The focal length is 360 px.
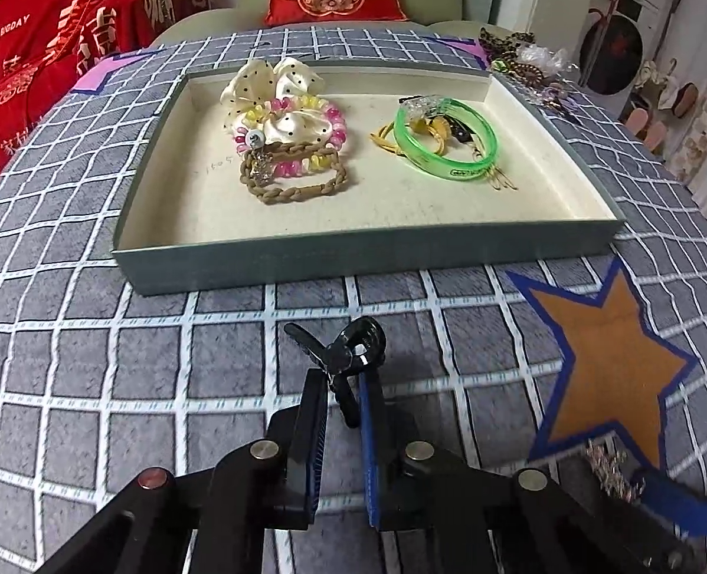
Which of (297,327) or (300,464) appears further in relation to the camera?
(297,327)

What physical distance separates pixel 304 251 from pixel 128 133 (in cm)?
22.8

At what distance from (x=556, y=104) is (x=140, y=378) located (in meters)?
0.490

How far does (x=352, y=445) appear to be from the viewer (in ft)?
0.441

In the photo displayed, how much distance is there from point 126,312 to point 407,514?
0.523ft

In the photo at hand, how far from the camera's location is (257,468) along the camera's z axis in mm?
71

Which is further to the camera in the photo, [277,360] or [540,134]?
[540,134]

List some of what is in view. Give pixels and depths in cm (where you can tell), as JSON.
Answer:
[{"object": "desk", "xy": [63, 402], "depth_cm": 12.6}, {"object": "brown braided bracelet", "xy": [293, 178]}, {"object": "beaded bracelet", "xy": [338, 119]}, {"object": "black hair clip", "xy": [347, 355], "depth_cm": 12.1}, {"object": "green bangle", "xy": [449, 140]}, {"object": "grey tray", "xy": [370, 252], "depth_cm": 16.5}]

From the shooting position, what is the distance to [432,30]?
922 millimetres

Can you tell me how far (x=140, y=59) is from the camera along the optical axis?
0.380 metres

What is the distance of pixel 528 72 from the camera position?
39.3 cm

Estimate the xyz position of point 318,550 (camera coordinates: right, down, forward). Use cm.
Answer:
(-1.2, 9.8, 10.9)

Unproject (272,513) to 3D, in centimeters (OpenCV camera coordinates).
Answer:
(-1.6, 4.7, 6.3)

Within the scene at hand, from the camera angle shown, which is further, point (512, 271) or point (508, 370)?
point (512, 271)

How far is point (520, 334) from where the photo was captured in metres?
0.170

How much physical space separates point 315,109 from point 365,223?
0.318ft

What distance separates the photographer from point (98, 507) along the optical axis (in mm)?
103

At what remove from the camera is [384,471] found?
0.240 ft
